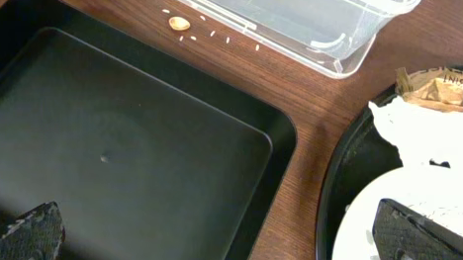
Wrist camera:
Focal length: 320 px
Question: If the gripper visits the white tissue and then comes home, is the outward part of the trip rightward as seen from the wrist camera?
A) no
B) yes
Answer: B

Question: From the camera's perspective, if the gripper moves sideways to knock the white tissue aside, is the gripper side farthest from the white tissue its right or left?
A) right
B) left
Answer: B

